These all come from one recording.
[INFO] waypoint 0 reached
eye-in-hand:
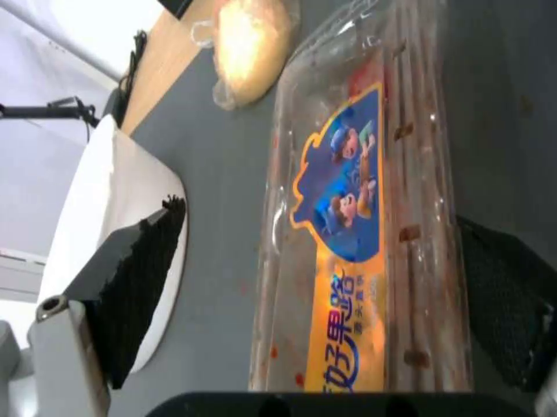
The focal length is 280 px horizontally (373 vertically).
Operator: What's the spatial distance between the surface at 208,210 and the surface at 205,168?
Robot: 45 millimeters
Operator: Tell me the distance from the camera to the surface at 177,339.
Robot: 281 millimeters
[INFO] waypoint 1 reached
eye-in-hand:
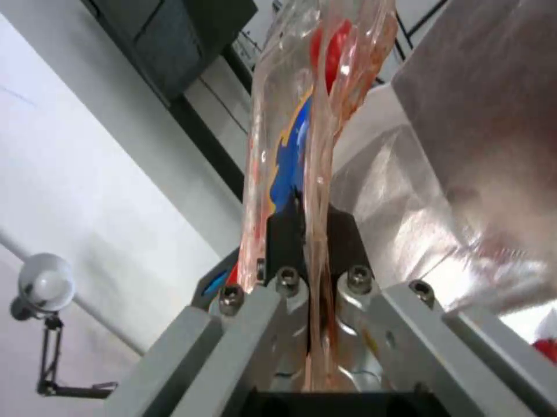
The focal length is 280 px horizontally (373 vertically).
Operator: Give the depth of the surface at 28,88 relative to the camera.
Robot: 640 millimeters
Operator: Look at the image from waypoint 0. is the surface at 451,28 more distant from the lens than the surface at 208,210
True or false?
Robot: False
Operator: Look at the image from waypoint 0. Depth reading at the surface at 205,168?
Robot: 319 millimeters
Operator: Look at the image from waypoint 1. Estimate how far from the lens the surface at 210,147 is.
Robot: 836 millimeters
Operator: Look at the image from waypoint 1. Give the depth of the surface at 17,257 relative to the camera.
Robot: 881 millimeters
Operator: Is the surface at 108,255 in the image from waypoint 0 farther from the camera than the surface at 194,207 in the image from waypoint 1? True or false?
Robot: False
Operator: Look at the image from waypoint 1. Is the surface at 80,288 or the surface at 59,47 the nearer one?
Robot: The surface at 59,47
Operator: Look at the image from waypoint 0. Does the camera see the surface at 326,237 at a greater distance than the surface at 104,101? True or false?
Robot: False
